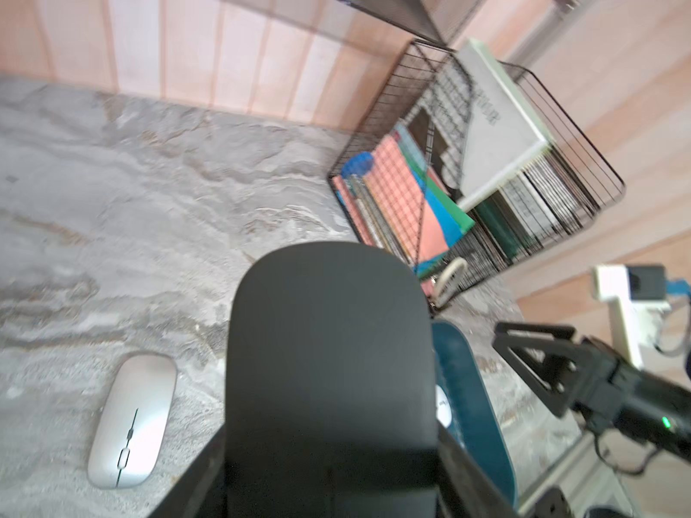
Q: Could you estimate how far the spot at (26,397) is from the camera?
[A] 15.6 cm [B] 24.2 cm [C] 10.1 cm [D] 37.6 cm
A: B
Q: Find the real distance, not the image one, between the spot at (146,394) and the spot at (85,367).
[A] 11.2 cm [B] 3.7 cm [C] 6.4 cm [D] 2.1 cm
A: C
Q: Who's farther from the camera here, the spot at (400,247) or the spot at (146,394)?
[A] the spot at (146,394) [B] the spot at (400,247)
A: B
